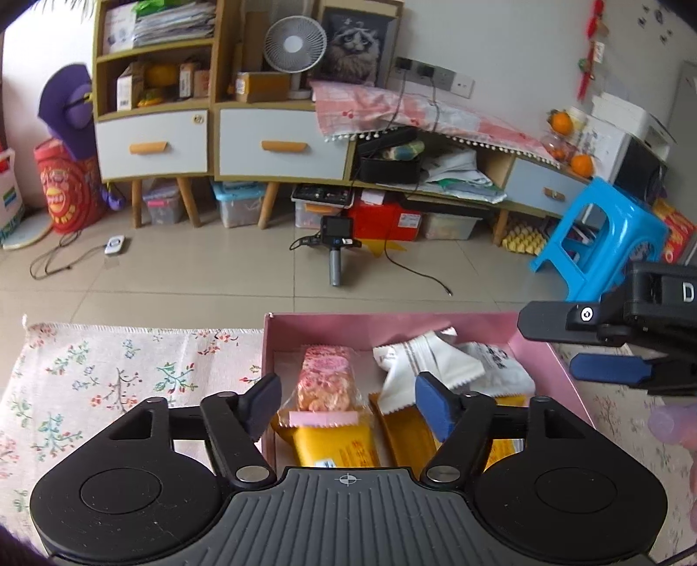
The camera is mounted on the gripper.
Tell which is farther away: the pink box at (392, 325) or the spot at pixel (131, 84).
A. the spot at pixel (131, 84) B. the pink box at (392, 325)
A
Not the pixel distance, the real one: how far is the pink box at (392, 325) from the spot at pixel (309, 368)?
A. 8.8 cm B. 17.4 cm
A
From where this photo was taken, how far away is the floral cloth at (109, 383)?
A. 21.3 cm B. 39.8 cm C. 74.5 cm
A
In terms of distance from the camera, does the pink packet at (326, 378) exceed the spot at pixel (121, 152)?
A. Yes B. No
B
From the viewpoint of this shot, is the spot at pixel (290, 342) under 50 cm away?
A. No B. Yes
B
